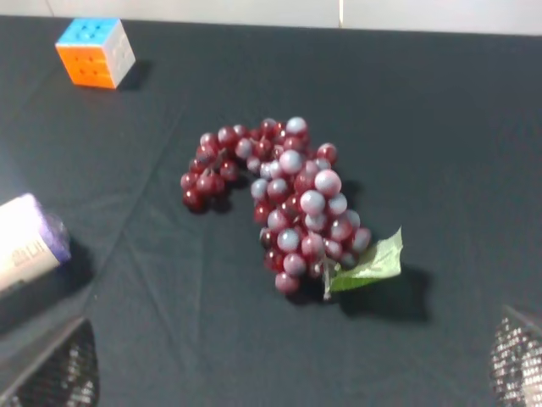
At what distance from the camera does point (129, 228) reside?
0.459m

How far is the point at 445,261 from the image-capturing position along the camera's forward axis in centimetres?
42.5

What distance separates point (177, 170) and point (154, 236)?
7.4cm

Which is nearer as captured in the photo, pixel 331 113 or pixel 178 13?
pixel 331 113

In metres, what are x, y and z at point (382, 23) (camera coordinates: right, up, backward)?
(0.138, 0.222, -0.624)

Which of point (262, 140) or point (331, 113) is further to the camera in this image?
point (331, 113)

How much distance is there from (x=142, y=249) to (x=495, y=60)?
437 mm

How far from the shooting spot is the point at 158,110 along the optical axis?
1.777 feet

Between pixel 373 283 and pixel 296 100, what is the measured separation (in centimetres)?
24.1

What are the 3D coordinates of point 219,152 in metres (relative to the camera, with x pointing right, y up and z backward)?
(-0.046, 0.051, -0.479)

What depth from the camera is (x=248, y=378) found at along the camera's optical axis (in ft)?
1.221

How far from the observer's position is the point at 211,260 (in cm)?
43.6

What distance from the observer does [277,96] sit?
0.569 m

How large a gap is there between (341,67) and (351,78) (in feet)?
0.076

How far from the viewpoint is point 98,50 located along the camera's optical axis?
1.734 feet

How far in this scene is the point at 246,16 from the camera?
0.642 m

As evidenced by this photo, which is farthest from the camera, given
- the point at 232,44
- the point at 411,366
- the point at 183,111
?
the point at 232,44

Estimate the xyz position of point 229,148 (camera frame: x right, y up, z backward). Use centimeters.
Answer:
(-3.8, 5.5, -48.0)

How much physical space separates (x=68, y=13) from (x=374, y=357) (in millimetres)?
565

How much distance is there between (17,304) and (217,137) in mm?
224

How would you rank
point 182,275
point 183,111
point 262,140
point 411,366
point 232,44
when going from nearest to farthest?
point 411,366 < point 182,275 < point 262,140 < point 183,111 < point 232,44

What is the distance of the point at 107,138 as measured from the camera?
52.4cm
